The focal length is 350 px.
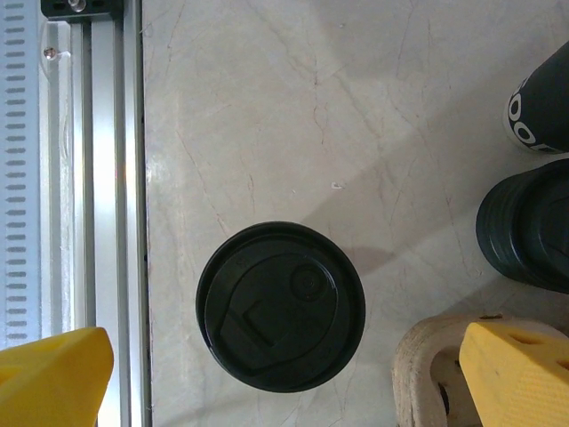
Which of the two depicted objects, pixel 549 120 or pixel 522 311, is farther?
pixel 522 311

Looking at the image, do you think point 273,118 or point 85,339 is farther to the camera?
point 273,118

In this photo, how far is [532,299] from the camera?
0.278 meters

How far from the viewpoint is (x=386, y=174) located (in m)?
0.289

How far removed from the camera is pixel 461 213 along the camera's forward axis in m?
0.284

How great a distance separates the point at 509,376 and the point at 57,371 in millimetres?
97

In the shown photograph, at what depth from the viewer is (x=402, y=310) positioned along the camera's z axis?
0.935ft

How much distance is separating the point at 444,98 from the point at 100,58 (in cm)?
30.1

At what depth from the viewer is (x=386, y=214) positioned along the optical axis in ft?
0.946

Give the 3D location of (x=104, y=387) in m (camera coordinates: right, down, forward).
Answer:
(-0.047, 0.046, 0.092)

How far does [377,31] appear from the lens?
29.4 cm

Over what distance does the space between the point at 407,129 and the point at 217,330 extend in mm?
221

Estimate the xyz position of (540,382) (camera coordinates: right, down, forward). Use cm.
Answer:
(5.0, 3.3, 6.7)

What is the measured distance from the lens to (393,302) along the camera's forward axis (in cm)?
28.6

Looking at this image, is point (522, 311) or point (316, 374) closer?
point (316, 374)

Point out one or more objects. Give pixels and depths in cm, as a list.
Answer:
- tan cardboard holder [427,374]: 20.6 cm
- round black lid [280,307]: 17.0 cm

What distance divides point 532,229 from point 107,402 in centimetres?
35.3

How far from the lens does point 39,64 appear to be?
0.312m
